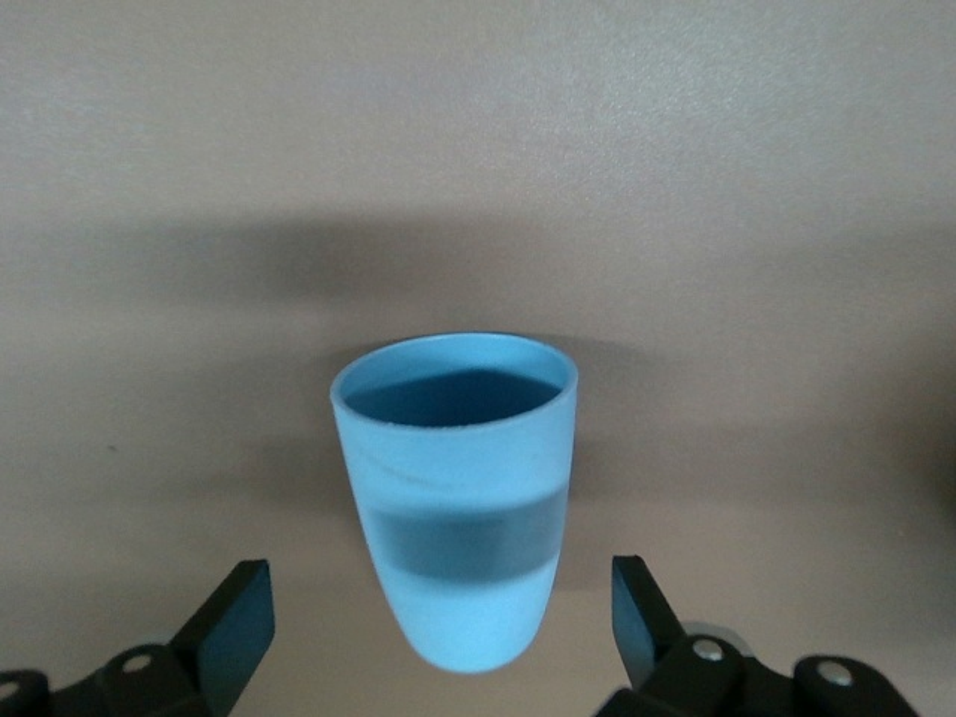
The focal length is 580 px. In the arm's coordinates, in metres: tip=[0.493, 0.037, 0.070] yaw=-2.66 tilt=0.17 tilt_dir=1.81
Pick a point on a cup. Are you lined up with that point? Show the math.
Cup: pixel (466, 534)
Going straight down, the gripper lands at: (448, 539)
Error right in the picture ≈ 0.006 m
Error up in the picture ≈ 0.001 m
Picture right, in the arm's axes = (cos(yaw), sin(yaw)) = (cos(-2.66), sin(-2.66)) = (-0.886, -0.463)
Picture up, in the arm's axes = (-sin(yaw), cos(yaw)) = (0.463, -0.886)
Move = error right · picture right + error up · picture up = 0.006 · (-0.886, -0.463) + 0.001 · (0.463, -0.886) = (-0.005, -0.004) m
New position = tip + move = (0.493, 0.037) + (-0.005, -0.004) = (0.488, 0.033) m
Length of the move = √((-0.005)² + (-0.004)²) = 0.006 m
Lined up (within 0.02 m)? 0.006 < 0.02, so yes
